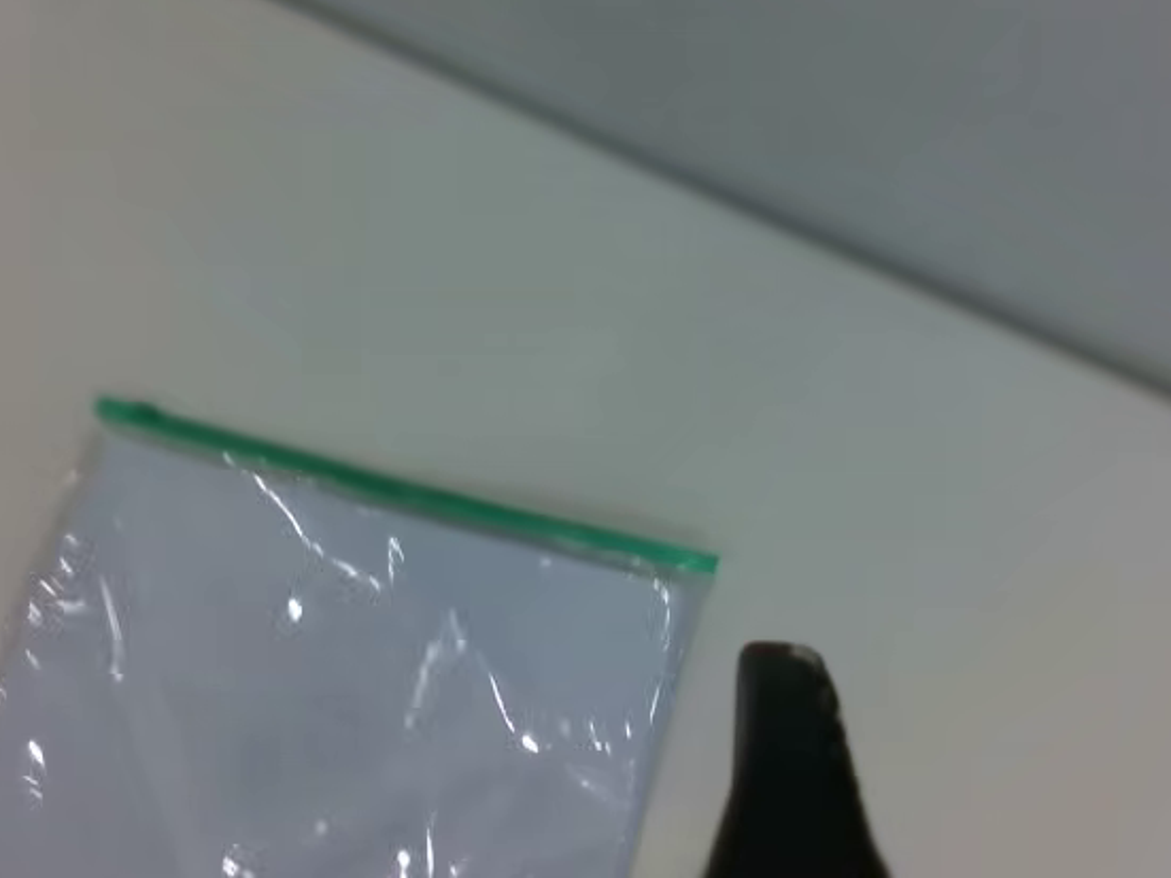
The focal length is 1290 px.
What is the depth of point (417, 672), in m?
0.628
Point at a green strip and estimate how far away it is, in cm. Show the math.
Pixel: (430, 500)
Edge pixels: (97, 408), (713, 573)
Span in the image = √((713 - 97)² + (573 - 408)²) = 638 px
True span ≈ 33.2 cm
Distance = focal length × true span / span in the image = 1290 × 33.2 / 638 = 67.1 cm
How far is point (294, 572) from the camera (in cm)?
64.8
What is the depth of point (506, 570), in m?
0.648
